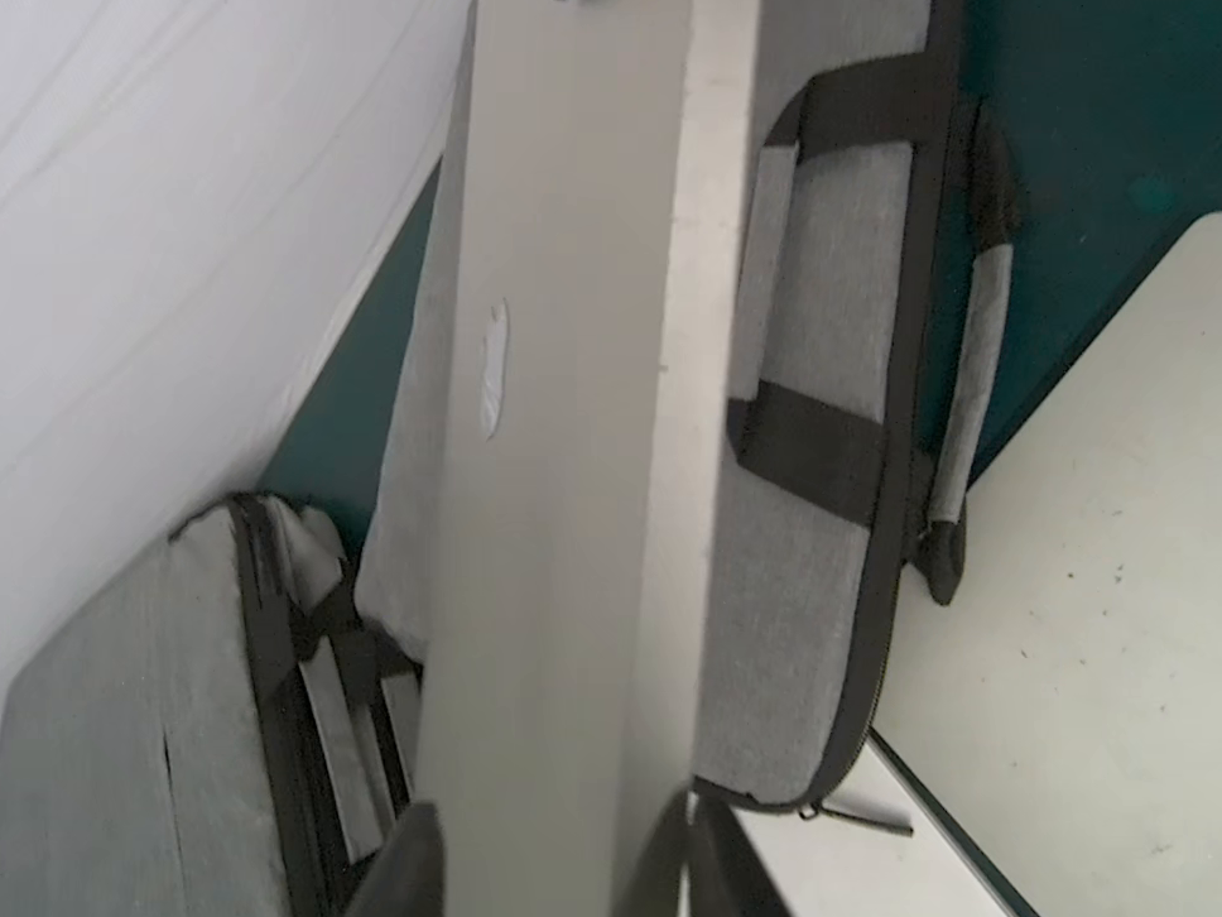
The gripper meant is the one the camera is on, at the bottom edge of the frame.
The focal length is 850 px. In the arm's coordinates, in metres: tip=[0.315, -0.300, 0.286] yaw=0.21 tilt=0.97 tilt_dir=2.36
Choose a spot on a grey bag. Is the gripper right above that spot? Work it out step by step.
Grey bag: pixel (884, 155)
Spot straight below the gripper: (588, 857)
Error right in the picture ≈ -0.022 m (measured parallel to the ground, though from here the point appears right of the landing spot)
Error up in the picture ≈ 0.199 m
Picture right, in the arm's axes = (cos(yaw), sin(yaw)) = (cos(0.21), sin(0.21)) = (0.978, 0.208)
Picture up, in the arm's axes = (-sin(yaw), cos(yaw)) = (-0.208, 0.978)
Move = error right * picture right + error up * picture up = -0.022 * (0.978, 0.208) + 0.199 * (-0.208, 0.978) = (-0.063, 0.190) m
New position = tip + move = (0.315, -0.300) + (-0.063, 0.190) = (0.252, -0.110) m
Length of the move = sqrt((-0.063)^2 + 0.190^2) = 0.200 m
Lined up (within 0.02 m)? 0.200 >= 0.02, so no
